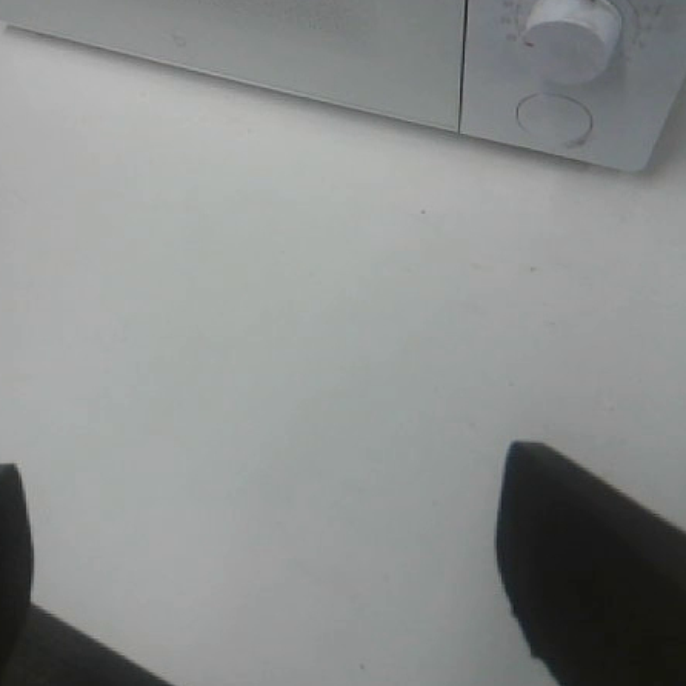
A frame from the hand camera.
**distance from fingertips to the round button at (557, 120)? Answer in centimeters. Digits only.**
30.9

